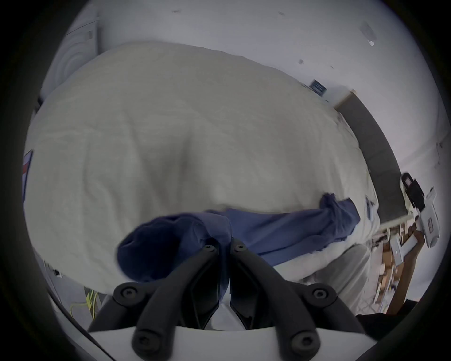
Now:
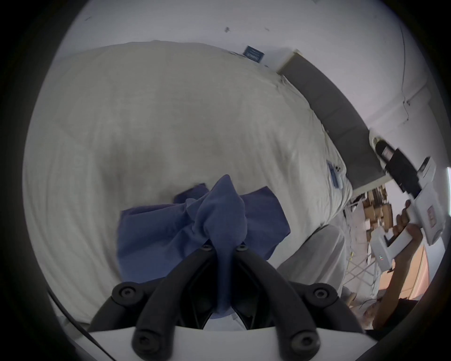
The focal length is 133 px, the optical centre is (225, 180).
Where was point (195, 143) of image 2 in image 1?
[303, 164]
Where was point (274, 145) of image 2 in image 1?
[338, 176]
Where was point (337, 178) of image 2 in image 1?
[371, 211]
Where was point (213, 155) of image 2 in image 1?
[311, 176]
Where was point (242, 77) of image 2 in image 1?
[316, 114]
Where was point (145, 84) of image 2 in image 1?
[263, 104]
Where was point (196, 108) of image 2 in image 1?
[299, 138]
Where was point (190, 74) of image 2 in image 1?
[287, 105]
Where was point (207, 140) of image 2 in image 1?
[308, 164]
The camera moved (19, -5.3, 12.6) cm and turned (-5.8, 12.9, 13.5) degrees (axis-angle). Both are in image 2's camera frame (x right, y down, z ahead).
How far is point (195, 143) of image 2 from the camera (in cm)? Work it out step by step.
In image 1: (303, 164)
Lens distortion: too large to triangulate
Depth by eye ≈ 26.2 cm
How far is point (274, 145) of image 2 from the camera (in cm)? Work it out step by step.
In image 1: (338, 176)
Lens distortion: too large to triangulate
Depth by eye ≈ 38.0 cm
